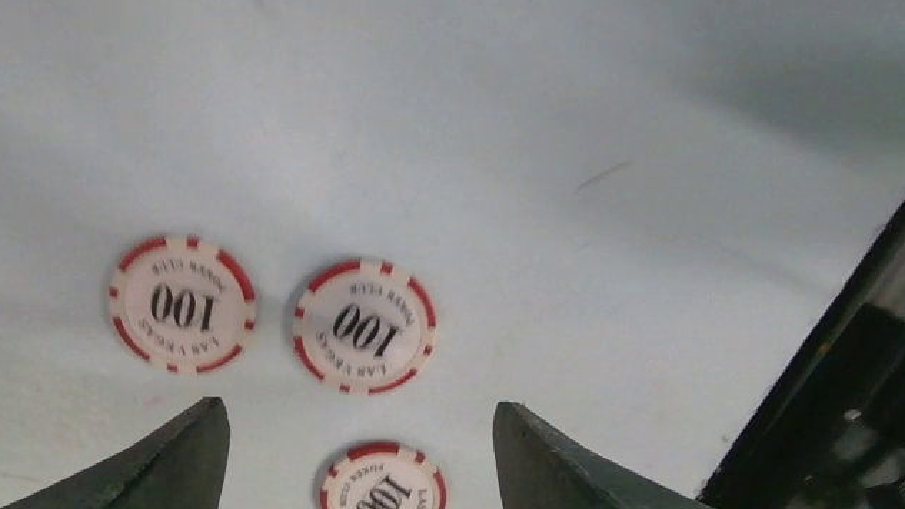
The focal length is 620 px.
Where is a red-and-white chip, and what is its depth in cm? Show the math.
Pixel: (180, 293)
Edges: (115, 273), (248, 334)
Apparent size = sqrt((248 - 115)^2 + (334 - 273)^2) = 146 px
Real size ≈ 4.0 cm
Distance from the camera = focal length * real size / apparent size = 620 * 4.0 / 146 = 17.0 cm
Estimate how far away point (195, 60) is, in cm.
14.6
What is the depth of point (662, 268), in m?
0.169
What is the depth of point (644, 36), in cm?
14.6
